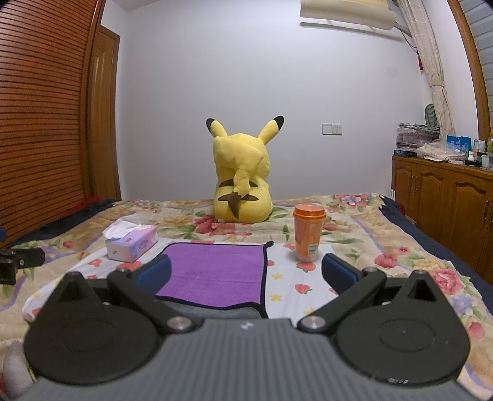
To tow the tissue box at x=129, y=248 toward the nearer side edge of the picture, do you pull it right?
no
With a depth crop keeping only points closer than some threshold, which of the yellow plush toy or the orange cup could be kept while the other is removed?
the orange cup
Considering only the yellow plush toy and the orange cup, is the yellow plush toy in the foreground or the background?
the background
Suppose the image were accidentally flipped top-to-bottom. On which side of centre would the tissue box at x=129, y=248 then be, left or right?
left
